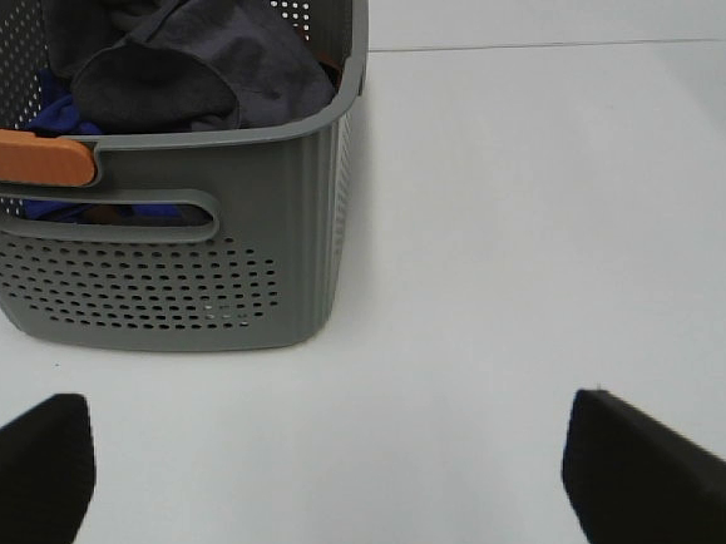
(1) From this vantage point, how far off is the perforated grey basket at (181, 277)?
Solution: 36.3 cm
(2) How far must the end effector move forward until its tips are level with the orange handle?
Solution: 18.3 cm
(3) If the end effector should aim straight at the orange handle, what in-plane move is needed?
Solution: Left: 14.3 cm / up: 2.2 cm
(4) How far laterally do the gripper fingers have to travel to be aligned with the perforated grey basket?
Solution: Left: 8.4 cm
